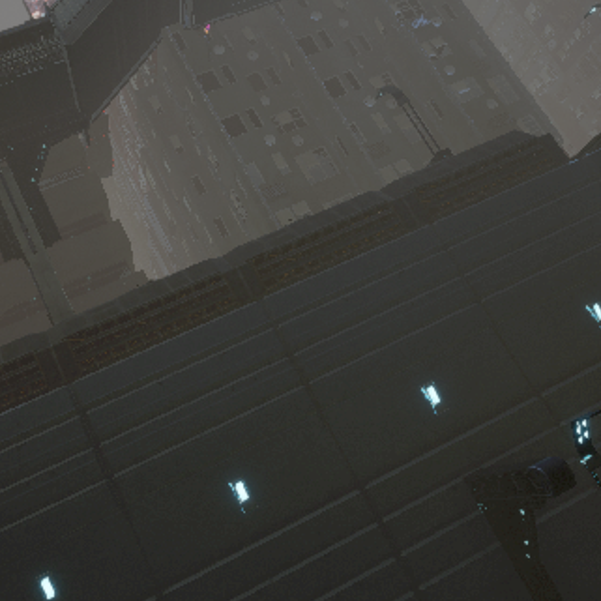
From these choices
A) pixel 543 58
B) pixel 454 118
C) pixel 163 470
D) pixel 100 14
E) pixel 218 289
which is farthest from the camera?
pixel 543 58

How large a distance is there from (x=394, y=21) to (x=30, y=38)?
21820 millimetres

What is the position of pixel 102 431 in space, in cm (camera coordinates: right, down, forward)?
(-538, 355, 1533)

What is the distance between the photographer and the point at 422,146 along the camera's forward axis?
35017 mm

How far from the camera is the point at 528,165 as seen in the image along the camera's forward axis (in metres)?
21.8

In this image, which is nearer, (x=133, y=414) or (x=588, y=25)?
(x=133, y=414)

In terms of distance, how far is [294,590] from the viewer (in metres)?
15.0

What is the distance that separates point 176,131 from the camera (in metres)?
35.8

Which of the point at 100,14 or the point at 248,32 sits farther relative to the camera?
the point at 248,32

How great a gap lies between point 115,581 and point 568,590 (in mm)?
11930

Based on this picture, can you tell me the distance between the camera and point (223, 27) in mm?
35386

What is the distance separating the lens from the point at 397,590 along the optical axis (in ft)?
51.1

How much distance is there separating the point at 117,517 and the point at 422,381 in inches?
370

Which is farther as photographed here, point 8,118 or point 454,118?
point 454,118

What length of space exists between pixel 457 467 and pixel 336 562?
4306mm

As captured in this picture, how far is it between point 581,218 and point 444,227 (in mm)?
4699

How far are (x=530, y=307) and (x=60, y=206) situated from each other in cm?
2154

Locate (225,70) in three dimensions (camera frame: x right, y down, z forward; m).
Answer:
(-4.24, -12.24, 32.67)

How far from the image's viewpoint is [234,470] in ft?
52.3

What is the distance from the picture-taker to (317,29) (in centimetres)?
3464

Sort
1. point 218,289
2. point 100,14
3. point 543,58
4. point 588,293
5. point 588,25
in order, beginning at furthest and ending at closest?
point 543,58 > point 588,25 > point 100,14 > point 588,293 > point 218,289

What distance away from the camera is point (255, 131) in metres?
31.5

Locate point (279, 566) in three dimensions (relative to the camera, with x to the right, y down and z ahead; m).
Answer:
(-0.59, 6.88, 15.13)
